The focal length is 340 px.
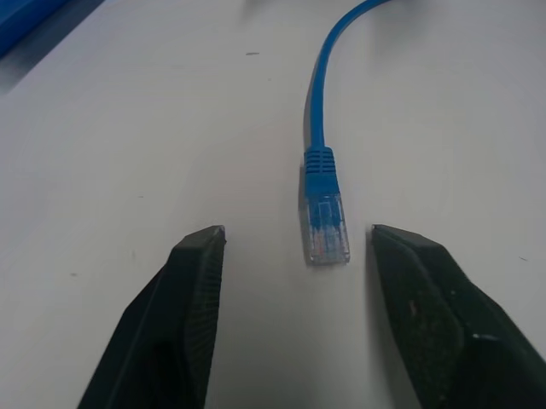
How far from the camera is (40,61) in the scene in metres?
0.168

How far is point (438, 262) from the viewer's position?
2.78 inches

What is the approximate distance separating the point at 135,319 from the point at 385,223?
74mm

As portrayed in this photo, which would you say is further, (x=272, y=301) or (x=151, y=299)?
(x=272, y=301)

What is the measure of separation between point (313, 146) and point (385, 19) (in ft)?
0.305

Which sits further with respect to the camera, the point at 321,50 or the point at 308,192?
the point at 321,50

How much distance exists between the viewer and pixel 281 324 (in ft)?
0.299

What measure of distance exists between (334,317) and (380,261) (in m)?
0.020

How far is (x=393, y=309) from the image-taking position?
0.084 m

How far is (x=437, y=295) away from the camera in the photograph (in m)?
0.064

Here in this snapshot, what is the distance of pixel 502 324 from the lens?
6.0cm

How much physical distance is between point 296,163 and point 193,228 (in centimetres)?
4.1

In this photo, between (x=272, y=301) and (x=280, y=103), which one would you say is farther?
(x=280, y=103)

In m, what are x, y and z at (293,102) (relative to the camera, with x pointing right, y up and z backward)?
(0.008, 0.040, -0.131)

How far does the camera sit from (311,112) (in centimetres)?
12.3

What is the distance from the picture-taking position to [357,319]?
0.298 ft

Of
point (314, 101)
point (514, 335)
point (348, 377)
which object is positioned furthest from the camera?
point (314, 101)

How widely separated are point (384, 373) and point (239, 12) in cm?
17.1

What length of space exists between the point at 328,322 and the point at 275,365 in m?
0.018

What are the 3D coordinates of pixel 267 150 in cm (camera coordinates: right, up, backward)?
(-0.2, 2.0, -12.0)

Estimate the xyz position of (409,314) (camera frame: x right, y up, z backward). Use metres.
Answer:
(0.030, -0.024, -0.074)

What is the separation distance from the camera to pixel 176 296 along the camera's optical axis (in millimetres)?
66

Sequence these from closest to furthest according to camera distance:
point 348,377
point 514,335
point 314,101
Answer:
point 514,335, point 348,377, point 314,101
